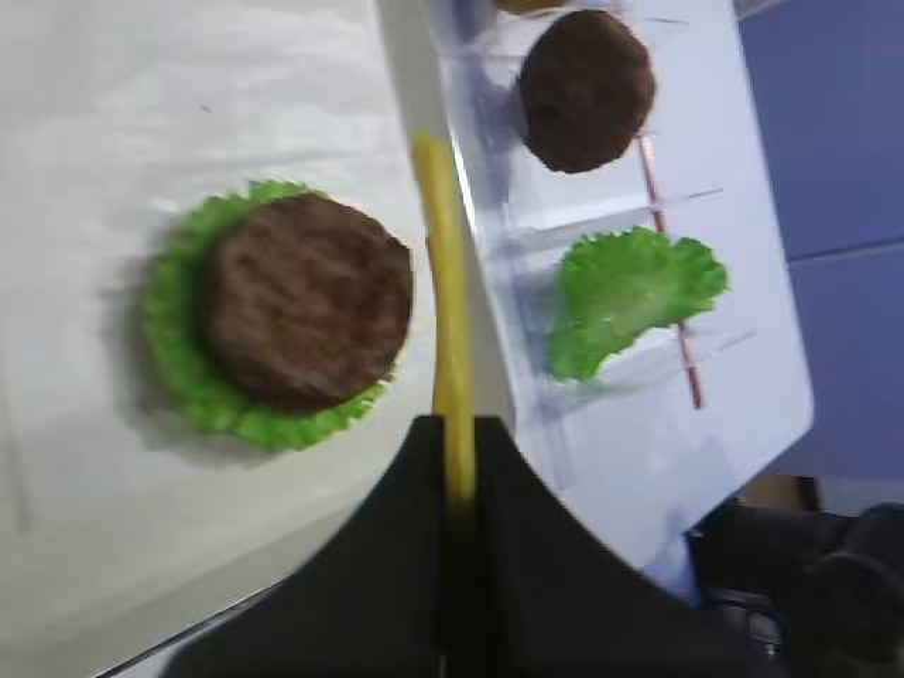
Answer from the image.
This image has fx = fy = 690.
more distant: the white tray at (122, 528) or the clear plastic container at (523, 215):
The clear plastic container
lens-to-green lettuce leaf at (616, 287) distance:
397 mm
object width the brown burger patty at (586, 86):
83 mm
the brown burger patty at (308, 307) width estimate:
85 mm
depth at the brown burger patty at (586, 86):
388 mm
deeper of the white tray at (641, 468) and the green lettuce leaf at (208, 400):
The white tray
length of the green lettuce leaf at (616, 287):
96 mm
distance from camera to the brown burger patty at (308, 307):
282 mm
